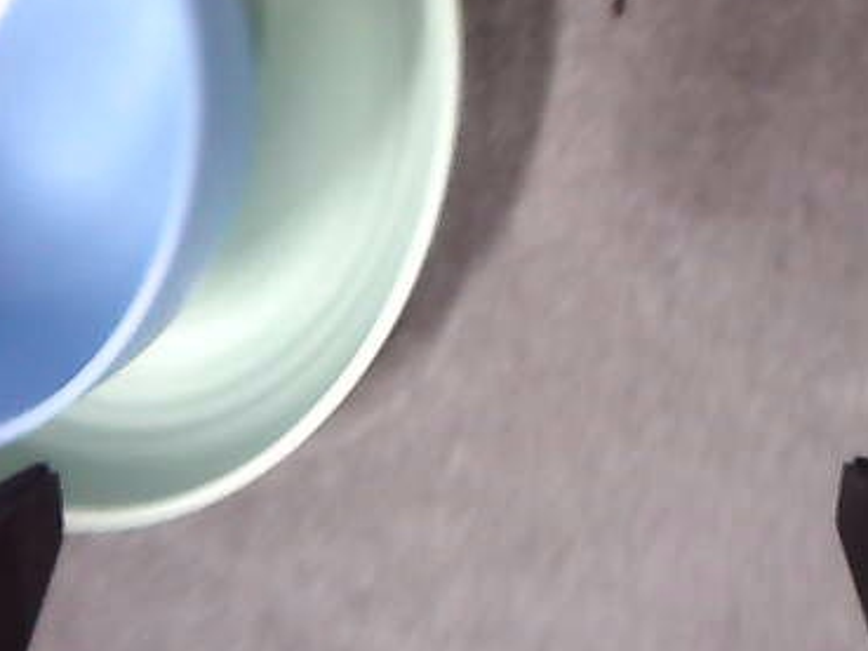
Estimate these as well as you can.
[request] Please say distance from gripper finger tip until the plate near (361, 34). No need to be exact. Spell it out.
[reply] thirteen centimetres
